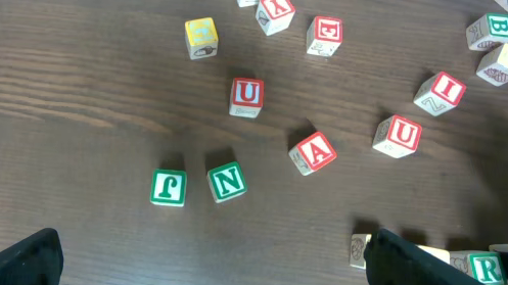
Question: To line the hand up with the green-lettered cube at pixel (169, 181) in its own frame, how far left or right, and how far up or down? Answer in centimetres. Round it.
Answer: left: 4, down: 10

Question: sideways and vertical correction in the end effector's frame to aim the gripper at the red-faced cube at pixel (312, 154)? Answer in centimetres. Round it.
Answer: right: 10, down: 9

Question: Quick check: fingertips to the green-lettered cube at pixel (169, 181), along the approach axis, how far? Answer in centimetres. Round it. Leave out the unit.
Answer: 18

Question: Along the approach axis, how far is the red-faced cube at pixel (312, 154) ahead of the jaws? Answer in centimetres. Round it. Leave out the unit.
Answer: 20

